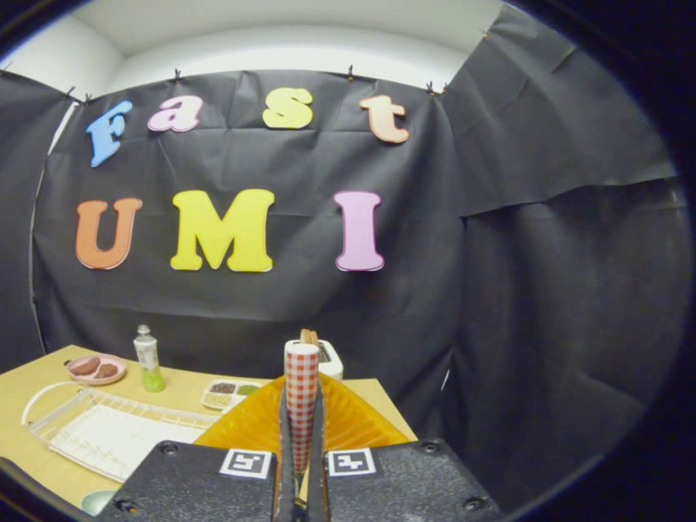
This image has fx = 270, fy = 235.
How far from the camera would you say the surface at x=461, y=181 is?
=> About 38.2 in
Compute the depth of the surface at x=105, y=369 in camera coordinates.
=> About 18.1 in
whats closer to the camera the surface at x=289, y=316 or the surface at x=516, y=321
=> The surface at x=516, y=321
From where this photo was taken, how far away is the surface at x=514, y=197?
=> About 26.9 in
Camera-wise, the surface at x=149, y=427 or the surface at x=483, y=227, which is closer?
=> The surface at x=149, y=427
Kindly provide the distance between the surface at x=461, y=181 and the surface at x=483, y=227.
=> About 10.0 in
